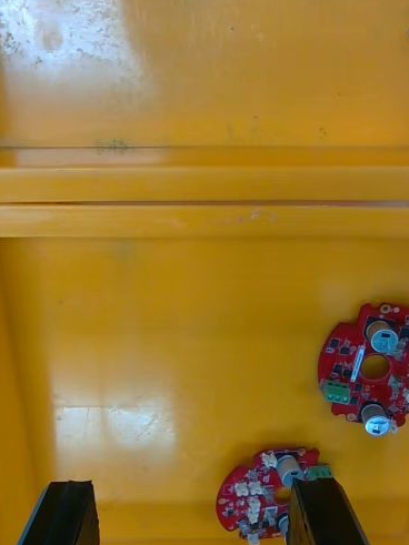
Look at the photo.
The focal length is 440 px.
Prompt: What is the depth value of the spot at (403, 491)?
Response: 0.343 m

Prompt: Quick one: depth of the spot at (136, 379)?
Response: 0.300 m

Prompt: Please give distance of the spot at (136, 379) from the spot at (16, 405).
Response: 0.085 m

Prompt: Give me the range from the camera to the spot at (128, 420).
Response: 0.311 m

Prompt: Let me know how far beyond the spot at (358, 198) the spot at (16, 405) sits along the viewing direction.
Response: 0.095 m

